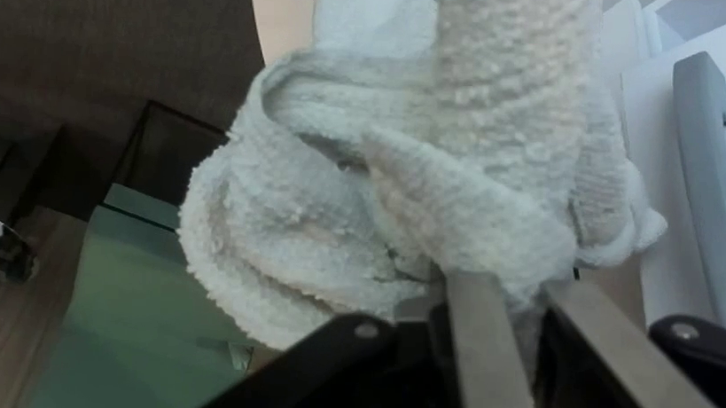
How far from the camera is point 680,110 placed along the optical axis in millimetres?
220

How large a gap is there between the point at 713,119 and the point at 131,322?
1.814 metres

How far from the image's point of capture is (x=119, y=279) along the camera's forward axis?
1636 millimetres

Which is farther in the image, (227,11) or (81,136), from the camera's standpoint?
(81,136)

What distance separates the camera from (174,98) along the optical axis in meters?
1.698

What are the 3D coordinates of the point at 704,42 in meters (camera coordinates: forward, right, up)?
(0.254, 0.133, 0.063)

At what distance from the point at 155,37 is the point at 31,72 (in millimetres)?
418

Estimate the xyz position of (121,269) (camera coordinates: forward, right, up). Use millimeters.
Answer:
(1597, -591, -160)

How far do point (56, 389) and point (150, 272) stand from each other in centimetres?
50.6

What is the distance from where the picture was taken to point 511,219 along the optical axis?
132 millimetres

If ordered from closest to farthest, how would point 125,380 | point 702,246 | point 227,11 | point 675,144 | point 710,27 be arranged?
point 702,246, point 675,144, point 710,27, point 227,11, point 125,380

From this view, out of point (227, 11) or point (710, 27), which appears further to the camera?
point (227, 11)

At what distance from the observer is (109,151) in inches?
75.81

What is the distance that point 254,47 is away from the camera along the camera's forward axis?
60.01 inches

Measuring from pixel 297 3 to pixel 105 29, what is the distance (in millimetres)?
1236

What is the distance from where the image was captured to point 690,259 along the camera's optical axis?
0.215 meters

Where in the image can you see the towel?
[306, 219]

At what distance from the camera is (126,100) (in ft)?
5.707
